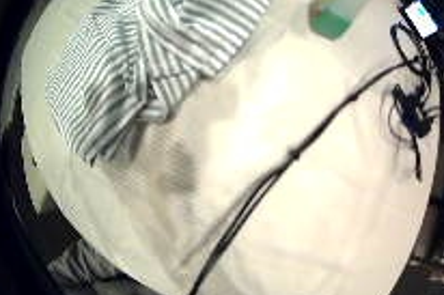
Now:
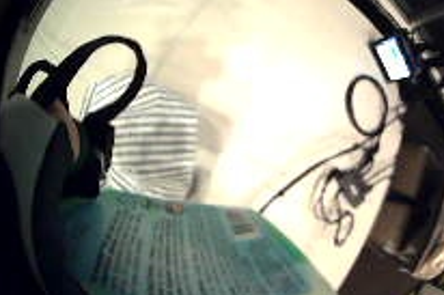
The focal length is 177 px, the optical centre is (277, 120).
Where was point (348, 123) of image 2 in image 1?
[397, 53]
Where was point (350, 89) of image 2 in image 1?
[392, 30]
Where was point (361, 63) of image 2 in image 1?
[396, 18]
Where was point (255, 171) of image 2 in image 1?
[327, 58]
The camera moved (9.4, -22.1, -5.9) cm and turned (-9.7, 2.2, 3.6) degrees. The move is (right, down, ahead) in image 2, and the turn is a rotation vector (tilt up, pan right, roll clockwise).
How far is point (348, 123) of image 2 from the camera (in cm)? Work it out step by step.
Same point in image 1: (397, 53)
Lens distortion: too large to triangulate
Depth by eye ≈ 34.5 cm
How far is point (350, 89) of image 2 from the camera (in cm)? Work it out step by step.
Same point in image 1: (392, 30)
Lens distortion: too large to triangulate
Depth by eye ≈ 35.2 cm
